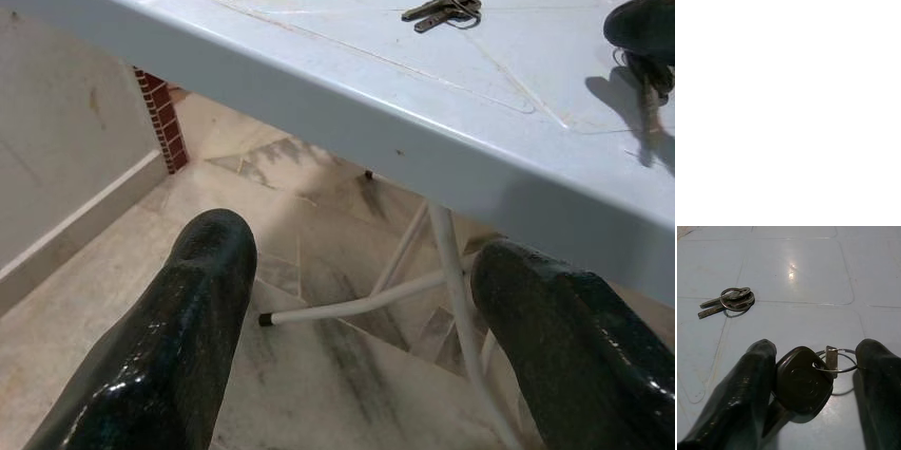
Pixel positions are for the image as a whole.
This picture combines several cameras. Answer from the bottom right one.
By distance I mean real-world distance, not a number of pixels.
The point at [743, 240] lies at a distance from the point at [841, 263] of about 5.3 inches.
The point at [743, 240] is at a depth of 9.7 inches.
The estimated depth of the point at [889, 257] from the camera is 7.4 inches.
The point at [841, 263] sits 7.5 inches from the camera.
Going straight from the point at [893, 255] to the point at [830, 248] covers 2.6 inches.
